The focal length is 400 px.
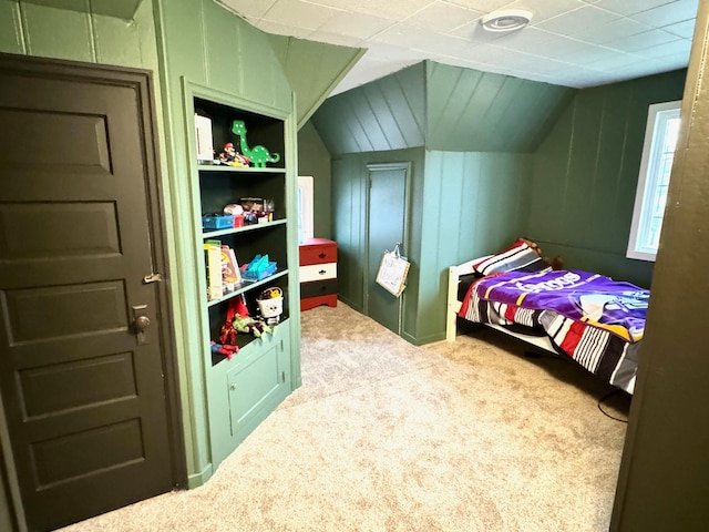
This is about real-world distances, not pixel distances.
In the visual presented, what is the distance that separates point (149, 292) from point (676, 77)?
355 centimetres

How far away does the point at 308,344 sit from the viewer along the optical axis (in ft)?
10.9

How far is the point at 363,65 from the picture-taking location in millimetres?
2627

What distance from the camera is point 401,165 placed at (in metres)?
3.31

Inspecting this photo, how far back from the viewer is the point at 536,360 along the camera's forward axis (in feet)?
10.1

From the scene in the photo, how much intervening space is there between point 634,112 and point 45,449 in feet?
13.4

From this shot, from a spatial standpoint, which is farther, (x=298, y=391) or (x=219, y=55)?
(x=298, y=391)

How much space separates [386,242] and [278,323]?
1.55 metres

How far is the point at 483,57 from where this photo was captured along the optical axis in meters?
2.44

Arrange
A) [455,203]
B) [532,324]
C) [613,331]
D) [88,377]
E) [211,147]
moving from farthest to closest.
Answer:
[455,203], [532,324], [613,331], [211,147], [88,377]

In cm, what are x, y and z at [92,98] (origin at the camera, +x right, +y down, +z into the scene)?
(-93, -59, 141)

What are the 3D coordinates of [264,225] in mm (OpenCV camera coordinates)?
(-501, -224, 2203)

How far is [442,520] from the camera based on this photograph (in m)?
1.66

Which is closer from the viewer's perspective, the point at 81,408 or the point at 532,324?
the point at 81,408

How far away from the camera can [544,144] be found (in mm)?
3631

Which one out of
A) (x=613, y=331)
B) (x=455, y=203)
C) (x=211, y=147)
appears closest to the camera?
(x=211, y=147)

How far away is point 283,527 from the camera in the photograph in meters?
1.62

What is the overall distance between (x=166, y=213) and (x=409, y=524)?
1609mm

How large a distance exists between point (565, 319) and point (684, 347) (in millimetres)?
1795

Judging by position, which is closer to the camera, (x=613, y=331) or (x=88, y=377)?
(x=88, y=377)

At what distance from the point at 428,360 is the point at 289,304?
4.06ft

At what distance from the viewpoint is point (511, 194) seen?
143 inches

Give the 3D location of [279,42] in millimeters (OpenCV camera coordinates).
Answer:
(-395, -1179, 2098)
